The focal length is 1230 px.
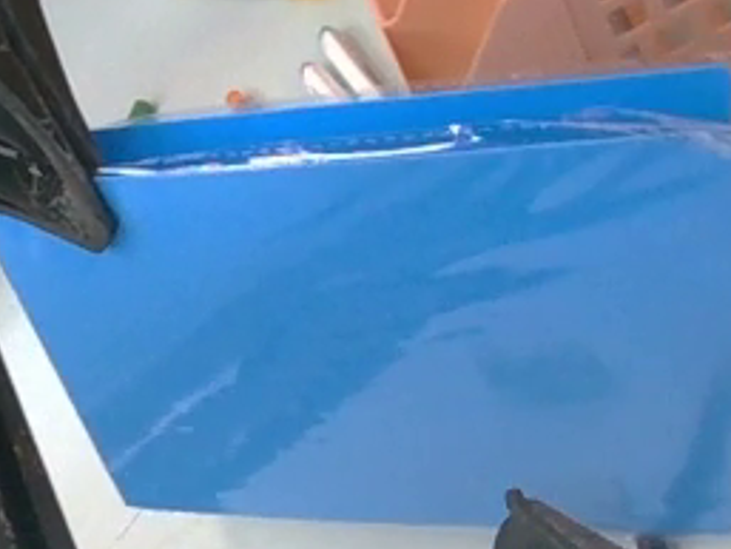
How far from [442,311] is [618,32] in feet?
0.640

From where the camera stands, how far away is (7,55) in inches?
12.87

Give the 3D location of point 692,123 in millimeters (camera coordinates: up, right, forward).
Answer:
(35, 75, 309)

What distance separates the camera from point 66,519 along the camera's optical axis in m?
0.540

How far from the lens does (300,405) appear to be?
0.406m

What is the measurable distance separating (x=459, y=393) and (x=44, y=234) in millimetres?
137

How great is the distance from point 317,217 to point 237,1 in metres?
0.400

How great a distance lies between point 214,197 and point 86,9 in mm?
484

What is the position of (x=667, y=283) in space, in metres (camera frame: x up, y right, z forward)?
(-0.003, 0.076, 0.338)

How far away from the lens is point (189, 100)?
0.685 metres

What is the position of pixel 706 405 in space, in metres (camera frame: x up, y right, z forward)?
(-0.038, 0.095, 0.368)

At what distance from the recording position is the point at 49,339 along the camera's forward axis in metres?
0.410

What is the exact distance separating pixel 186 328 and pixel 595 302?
12.7cm

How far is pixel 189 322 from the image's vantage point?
39.0 cm

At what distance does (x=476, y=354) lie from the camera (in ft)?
1.217

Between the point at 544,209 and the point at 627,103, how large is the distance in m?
0.032

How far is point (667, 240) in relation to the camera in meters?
0.328

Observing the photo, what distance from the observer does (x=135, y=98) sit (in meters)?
0.708
